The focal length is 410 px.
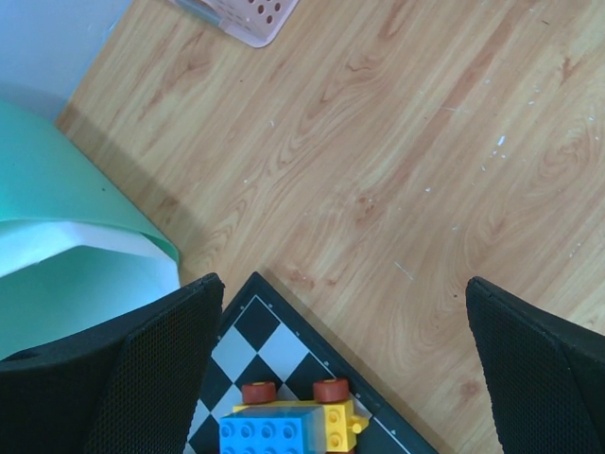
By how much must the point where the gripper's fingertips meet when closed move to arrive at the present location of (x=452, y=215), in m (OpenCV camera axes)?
(0.108, -0.030, 0.175)

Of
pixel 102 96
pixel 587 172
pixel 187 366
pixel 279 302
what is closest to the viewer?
pixel 187 366

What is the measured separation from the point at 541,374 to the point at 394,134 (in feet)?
0.975

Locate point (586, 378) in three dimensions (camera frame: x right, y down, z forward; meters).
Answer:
(0.052, 0.028, 0.069)

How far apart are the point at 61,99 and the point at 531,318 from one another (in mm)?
625

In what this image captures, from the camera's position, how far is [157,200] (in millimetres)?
469

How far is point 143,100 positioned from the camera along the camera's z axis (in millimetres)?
506

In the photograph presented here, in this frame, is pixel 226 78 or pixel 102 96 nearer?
pixel 226 78

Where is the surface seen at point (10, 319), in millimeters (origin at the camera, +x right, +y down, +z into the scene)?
(-305, 97, 457)

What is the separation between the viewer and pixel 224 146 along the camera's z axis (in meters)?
0.440

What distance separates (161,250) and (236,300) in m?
0.079

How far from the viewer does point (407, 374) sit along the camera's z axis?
0.319m

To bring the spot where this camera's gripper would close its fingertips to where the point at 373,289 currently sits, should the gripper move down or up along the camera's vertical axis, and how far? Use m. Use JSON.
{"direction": "down", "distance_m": 0.033}

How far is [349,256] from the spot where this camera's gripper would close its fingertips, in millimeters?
211

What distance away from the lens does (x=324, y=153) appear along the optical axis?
0.386m

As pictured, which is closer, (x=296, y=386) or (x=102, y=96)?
(x=296, y=386)

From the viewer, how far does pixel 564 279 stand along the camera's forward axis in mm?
280

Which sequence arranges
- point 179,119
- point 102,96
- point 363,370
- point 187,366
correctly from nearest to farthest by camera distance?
point 187,366
point 363,370
point 179,119
point 102,96

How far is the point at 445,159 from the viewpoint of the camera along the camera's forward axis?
1.096 feet

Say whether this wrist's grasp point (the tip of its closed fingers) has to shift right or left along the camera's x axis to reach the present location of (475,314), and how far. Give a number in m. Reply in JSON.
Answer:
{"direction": "right", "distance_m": 0.043}

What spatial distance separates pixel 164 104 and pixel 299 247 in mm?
247

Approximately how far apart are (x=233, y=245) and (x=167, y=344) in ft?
1.014

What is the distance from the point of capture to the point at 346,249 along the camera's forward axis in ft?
1.182

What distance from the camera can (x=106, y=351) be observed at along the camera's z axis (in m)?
0.083

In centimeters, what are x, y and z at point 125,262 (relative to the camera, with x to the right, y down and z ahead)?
(-18.7, 3.8, 45.4)

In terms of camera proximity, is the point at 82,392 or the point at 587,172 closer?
the point at 82,392

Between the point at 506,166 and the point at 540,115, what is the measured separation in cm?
4.8
